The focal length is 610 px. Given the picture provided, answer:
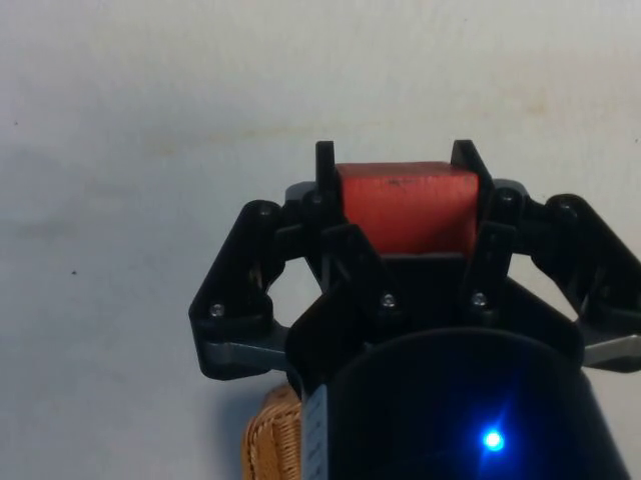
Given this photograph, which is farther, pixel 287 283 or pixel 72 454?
pixel 72 454

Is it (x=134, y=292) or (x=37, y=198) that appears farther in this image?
(x=134, y=292)

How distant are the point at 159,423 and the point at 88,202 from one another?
0.212 meters

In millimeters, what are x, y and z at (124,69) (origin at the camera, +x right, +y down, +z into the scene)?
(-125, -115, 389)

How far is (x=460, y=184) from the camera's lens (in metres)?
0.192

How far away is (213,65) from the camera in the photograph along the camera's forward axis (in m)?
0.399

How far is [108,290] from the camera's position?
1.507 ft

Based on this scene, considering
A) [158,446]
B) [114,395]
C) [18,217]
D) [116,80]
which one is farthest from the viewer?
[158,446]

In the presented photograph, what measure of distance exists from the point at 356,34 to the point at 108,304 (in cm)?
26.8

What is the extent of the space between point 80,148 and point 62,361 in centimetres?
17.7

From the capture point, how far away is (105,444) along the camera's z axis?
527 mm

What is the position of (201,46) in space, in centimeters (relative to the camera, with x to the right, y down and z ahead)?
(-7.7, -13.1, 39.1)

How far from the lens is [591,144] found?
488mm

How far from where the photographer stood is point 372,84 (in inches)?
16.79

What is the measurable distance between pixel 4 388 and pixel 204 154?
24.8 centimetres

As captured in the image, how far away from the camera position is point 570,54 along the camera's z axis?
1.469ft

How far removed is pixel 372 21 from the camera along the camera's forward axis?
1.334 feet

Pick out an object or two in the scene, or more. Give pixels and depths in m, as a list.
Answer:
- cube [406, 209]: 0.191 m
- basket [272, 440]: 0.545 m
